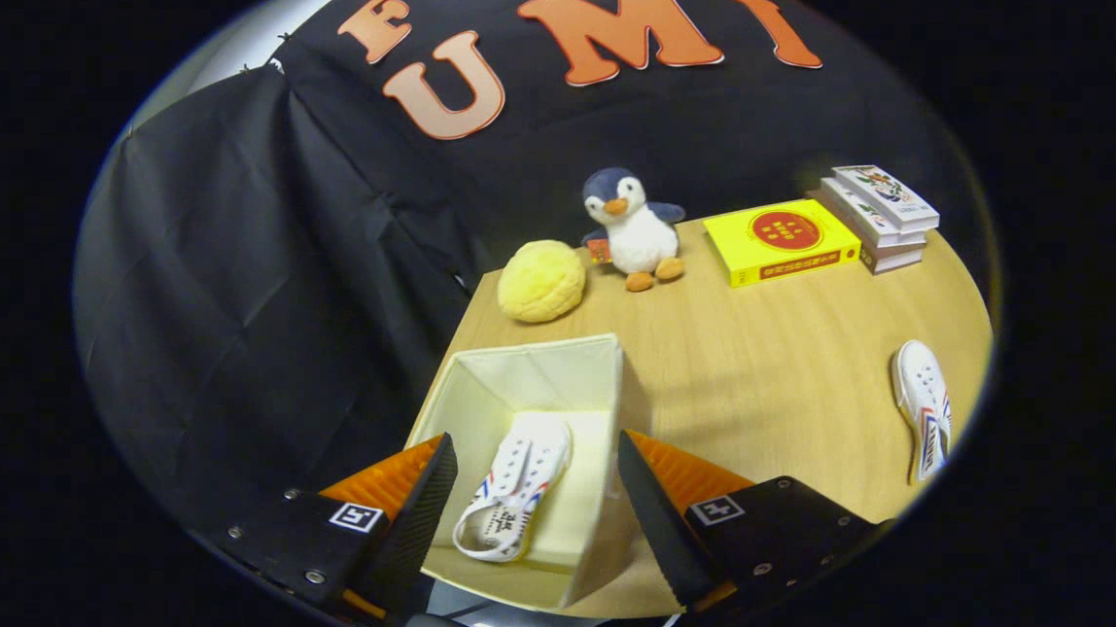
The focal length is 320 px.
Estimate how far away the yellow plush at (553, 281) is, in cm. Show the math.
True size ≈ 14.7 cm
Edge pixels: (499, 281), (584, 281)
Apparent size = 584 - 499 = 85 px
Distance from the camera = focal length · true size / apparent size = 320 · 14.7 / 85 = 55.3 cm
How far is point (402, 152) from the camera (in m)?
0.765
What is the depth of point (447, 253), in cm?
98.8
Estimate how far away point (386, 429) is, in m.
0.851
